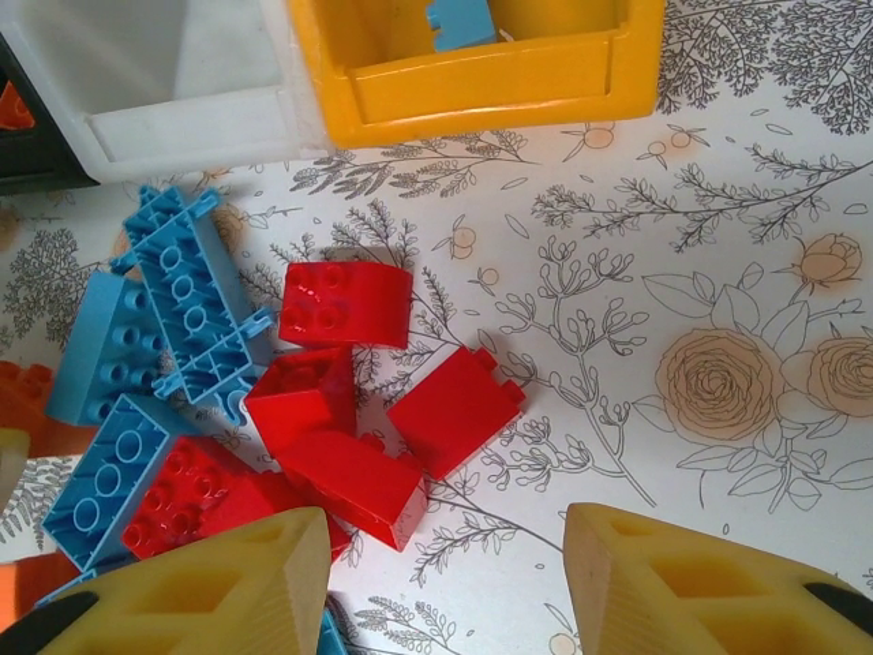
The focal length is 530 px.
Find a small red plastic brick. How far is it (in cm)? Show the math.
Location: (459, 408)
Opposite edges: (411, 449), (492, 378)
Apparent size = sqrt((492 - 411)^2 + (449 - 378)^2) = 108 px
Physical size: about 3.8 cm
Depth = focal length * physical size / apparent size = 530 * 3.8 / 108 = 18.6 cm
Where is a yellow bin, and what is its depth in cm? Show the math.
Location: (580, 60)
Opposite edges: (311, 73), (656, 73)
Apparent size = 656 - 311 = 345 px
Physical size: about 11.9 cm
Depth = focal length * physical size / apparent size = 530 * 11.9 / 345 = 18.3 cm
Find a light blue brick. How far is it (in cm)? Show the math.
Location: (116, 341)
Opposite edges: (90, 423), (138, 283)
Apparent size = sqrt((138 - 90)^2 + (423 - 283)^2) = 148 px
Physical size: about 6.1 cm
Depth = focal length * physical size / apparent size = 530 * 6.1 / 148 = 21.8 cm
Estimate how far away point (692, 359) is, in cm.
18.5
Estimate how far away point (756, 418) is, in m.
0.176
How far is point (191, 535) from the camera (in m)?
0.199
